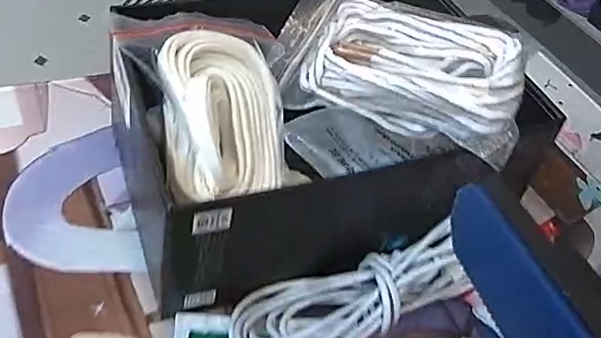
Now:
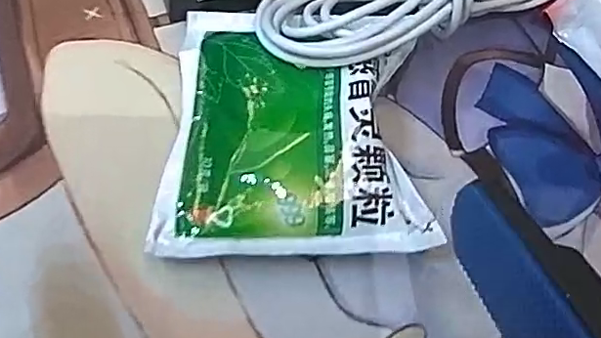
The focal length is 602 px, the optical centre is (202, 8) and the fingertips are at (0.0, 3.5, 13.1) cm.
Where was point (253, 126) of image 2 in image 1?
out of view
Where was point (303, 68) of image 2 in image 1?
out of view
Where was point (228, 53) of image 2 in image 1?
out of view
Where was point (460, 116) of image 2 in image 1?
out of view
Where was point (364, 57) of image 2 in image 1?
out of view
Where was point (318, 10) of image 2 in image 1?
[277, 324]
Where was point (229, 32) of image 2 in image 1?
[208, 334]
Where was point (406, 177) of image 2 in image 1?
out of view
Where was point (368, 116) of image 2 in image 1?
out of view
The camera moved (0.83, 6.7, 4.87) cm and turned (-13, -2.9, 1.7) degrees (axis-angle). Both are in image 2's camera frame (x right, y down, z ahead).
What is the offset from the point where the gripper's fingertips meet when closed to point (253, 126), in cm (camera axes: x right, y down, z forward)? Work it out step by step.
Match in image 1: out of view, so can't triangulate
Depth ~ 14.8 cm
Right of the camera = (x - centre x) * depth / focal length = (253 - 202) * 14.8 / 602 = 1.3 cm
Down from the camera = (y - centre y) * depth / focal length = (126 - 8) * 14.8 / 602 = 2.9 cm
From the fingertips = (right, down, depth) - fingertips = (1.3, 2.9, 14.8) - (0.0, 3.5, 13.1) = (1.3, -0.6, 1.7) cm
Would the fingertips close on that exact spot? no
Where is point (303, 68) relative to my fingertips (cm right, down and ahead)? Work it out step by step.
Match in image 1: out of view, so can't triangulate
Depth ~ 15.8 cm
Right of the camera = (x - centre x) * depth / focal length = (303 - 202) * 15.8 / 602 = 2.7 cm
Down from the camera = (y - centre y) * depth / focal length = (68 - 8) * 15.8 / 602 = 1.6 cm
From the fingertips = (right, down, depth) - fingertips = (2.7, 1.6, 15.8) - (0.0, 3.5, 13.1) = (2.7, -1.9, 2.7) cm
Would the fingertips close on that exact spot? no
